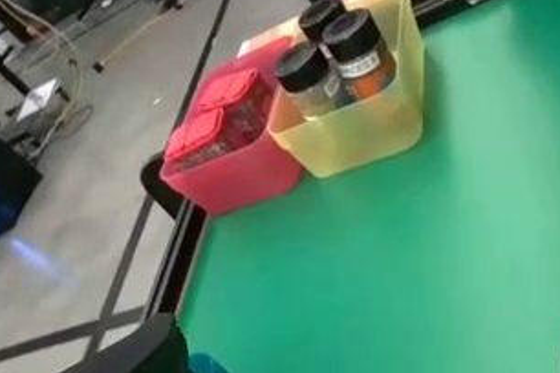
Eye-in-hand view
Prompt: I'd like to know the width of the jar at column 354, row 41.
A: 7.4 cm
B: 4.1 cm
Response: B

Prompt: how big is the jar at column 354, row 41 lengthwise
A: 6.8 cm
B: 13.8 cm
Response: A

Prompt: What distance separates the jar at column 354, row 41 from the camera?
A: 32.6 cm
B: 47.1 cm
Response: B

